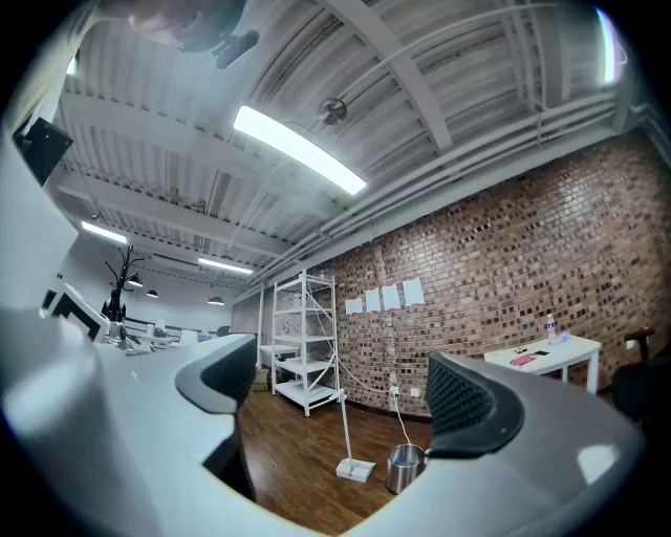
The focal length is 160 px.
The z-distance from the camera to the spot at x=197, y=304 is 422 cm.
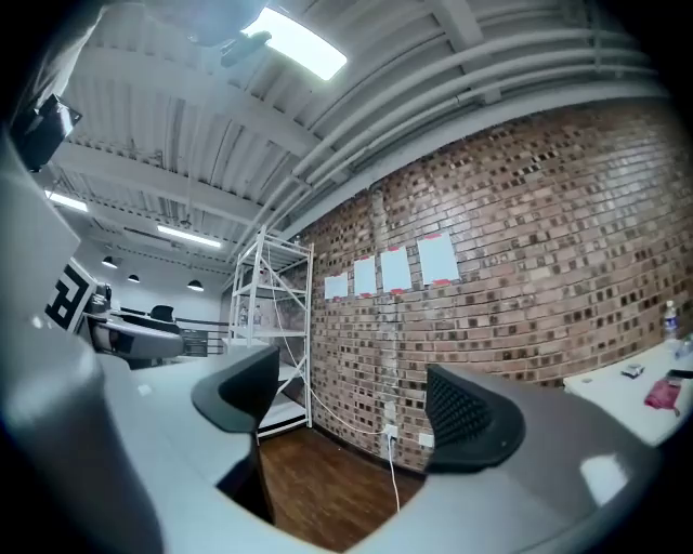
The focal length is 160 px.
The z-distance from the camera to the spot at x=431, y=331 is 86 cm.
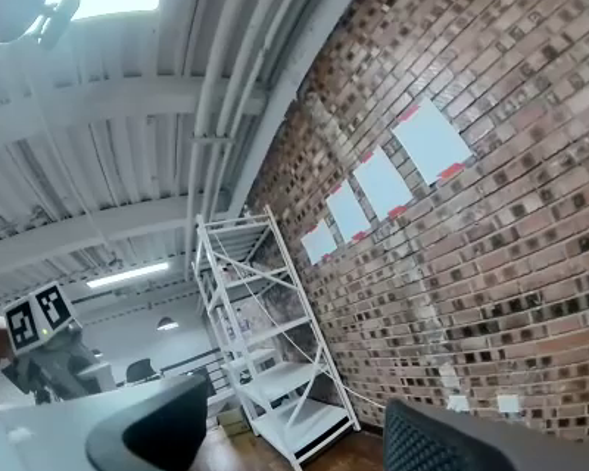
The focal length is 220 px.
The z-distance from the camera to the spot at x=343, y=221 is 127 cm.
